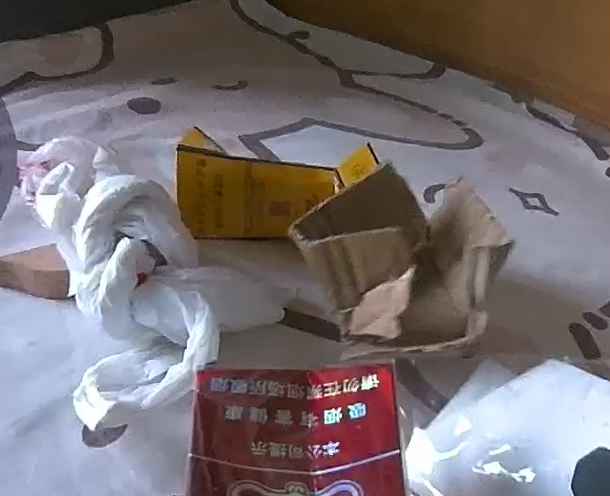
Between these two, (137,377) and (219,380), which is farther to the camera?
(137,377)

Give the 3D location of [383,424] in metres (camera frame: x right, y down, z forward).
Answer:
(0.018, 0.041, 0.143)

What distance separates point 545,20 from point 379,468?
0.486m

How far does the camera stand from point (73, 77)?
0.503m

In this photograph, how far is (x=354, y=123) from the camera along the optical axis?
47.7cm

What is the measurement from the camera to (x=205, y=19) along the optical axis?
2.060ft

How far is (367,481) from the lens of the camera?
133 millimetres

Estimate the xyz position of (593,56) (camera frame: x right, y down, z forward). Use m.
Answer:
(0.242, -0.172, 0.491)

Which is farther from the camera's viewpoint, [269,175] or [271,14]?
[271,14]

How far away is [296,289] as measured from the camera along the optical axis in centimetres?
28.3

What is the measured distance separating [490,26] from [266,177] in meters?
0.351

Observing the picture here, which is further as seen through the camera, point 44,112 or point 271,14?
point 271,14

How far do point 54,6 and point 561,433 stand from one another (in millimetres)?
533

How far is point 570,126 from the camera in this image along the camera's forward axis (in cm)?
50.6

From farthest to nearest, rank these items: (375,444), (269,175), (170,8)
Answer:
(170,8)
(269,175)
(375,444)

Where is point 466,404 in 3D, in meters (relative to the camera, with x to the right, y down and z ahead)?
(0.055, 0.052, 0.209)

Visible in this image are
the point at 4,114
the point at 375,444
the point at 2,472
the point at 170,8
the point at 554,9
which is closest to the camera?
the point at 375,444

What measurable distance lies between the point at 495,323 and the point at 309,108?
0.256 meters

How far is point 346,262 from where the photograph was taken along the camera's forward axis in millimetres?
244

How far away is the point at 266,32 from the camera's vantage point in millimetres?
644

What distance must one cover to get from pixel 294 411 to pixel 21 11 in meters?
0.494

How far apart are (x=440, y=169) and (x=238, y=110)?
0.501 ft

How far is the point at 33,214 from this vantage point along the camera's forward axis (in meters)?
0.322
